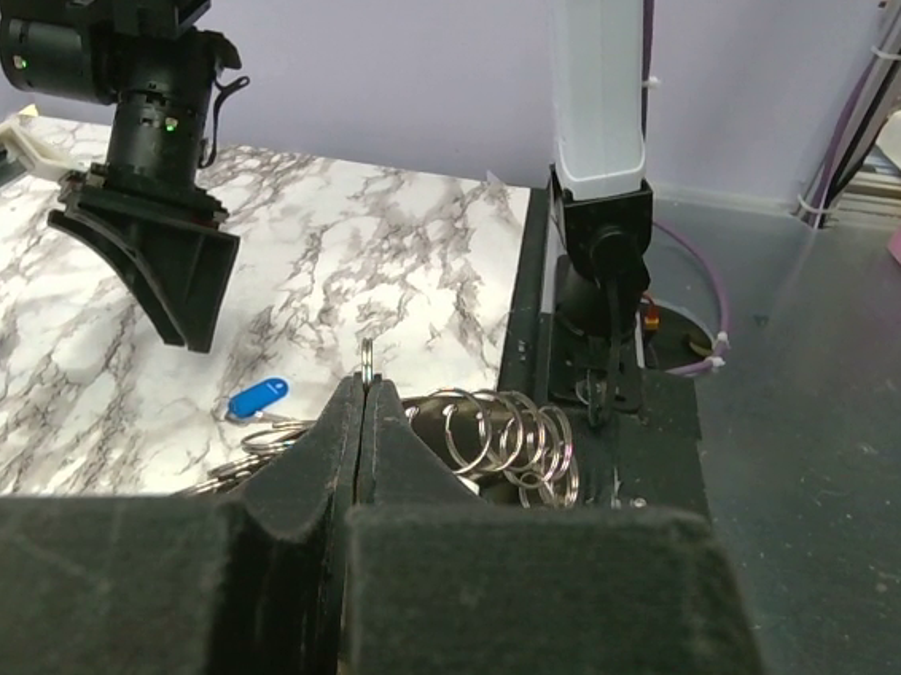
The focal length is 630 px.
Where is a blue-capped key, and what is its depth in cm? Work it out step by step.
Location: (258, 397)
Endpoints: (229, 415), (284, 382)
Apparent size = √((284 - 229)² + (415 - 382)²) = 64 px
Real size ≈ 4.7 cm
Depth = focal length × real size / apparent size = 630 × 4.7 / 64 = 46.3 cm
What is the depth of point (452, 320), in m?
0.55
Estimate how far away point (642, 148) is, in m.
0.41
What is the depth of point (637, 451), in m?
0.44
